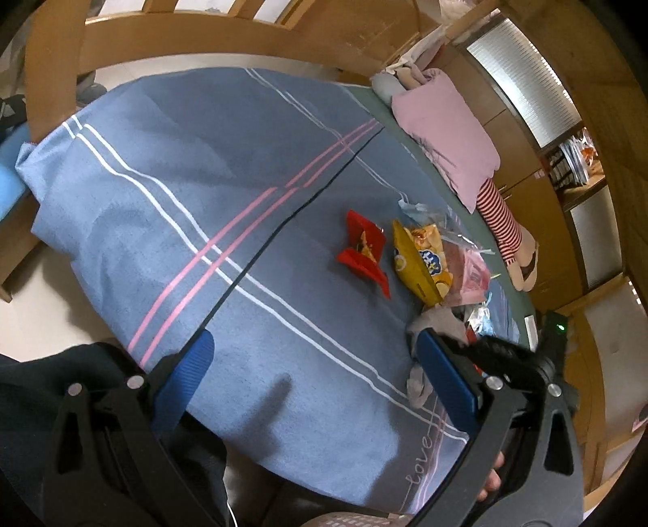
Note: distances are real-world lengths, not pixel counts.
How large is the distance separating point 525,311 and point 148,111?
1575 mm

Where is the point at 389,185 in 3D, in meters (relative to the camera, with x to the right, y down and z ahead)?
(0.135, -0.134, 0.419)

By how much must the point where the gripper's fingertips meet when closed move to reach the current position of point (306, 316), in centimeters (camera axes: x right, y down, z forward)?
(-0.6, 1.4, 8.2)

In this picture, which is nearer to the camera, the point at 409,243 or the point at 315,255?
the point at 315,255

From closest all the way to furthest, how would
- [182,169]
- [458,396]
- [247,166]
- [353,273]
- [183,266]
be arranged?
[458,396], [183,266], [182,169], [247,166], [353,273]

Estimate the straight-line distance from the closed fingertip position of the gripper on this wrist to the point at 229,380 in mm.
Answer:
83

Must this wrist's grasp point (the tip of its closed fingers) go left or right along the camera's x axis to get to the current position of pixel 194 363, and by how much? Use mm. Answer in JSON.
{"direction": "left", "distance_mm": 49}

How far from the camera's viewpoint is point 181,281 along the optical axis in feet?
0.528

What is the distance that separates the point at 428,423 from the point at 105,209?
1.324ft

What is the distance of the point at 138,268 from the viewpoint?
0.477 ft

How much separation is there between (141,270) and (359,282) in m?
0.212

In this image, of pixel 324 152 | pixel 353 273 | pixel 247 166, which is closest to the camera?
pixel 247 166

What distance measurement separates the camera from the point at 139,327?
141 millimetres

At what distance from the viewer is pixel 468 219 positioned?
0.733 meters

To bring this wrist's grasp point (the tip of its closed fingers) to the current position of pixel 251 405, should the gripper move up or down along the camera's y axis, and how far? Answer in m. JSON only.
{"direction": "down", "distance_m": 0.072}

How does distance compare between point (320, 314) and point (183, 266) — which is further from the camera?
point (320, 314)

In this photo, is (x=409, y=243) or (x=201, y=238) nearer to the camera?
(x=201, y=238)

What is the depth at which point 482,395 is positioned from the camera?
0.060 metres

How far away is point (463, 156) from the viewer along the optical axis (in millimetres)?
726

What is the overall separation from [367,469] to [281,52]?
0.655 m

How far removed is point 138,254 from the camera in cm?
14.7

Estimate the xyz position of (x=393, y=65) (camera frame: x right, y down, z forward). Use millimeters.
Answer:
(331, -814, 760)

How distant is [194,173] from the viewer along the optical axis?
19.6 cm

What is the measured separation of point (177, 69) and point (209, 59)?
0.057m

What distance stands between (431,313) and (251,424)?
0.783ft

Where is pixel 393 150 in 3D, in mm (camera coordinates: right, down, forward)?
(188, -263, 530)

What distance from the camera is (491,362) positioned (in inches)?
6.92
